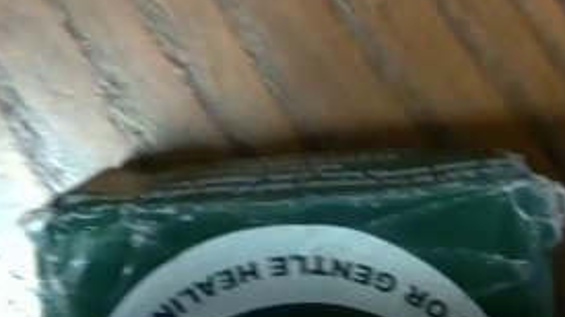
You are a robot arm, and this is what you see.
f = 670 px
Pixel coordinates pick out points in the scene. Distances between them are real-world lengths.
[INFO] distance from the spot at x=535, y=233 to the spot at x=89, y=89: 66mm
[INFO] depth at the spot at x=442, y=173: 81mm
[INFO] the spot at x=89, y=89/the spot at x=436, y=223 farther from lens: The spot at x=89, y=89
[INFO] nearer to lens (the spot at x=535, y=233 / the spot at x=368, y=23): The spot at x=535, y=233
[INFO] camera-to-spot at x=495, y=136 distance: 97mm
